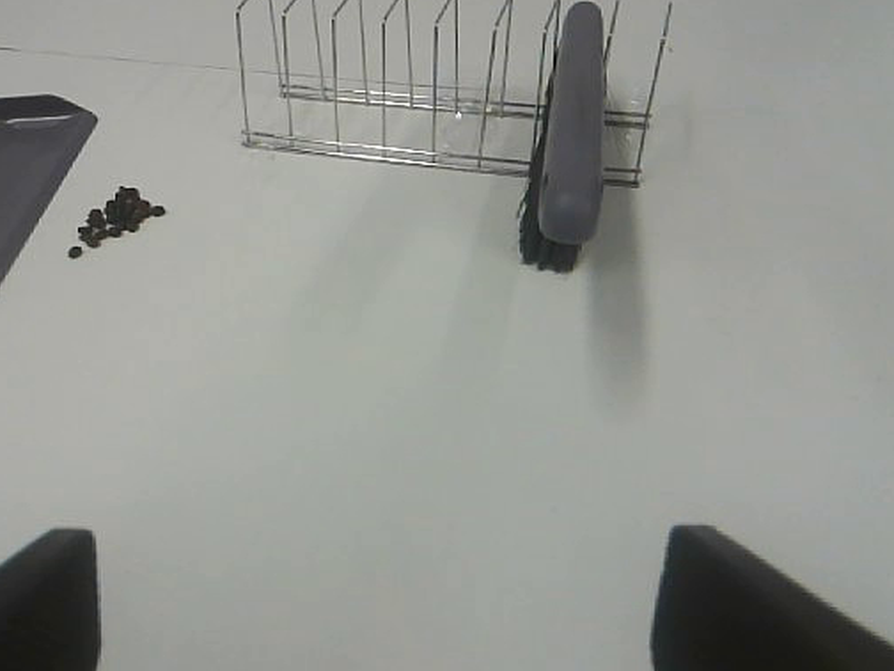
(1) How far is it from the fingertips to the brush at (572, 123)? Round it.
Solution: 15 inches.
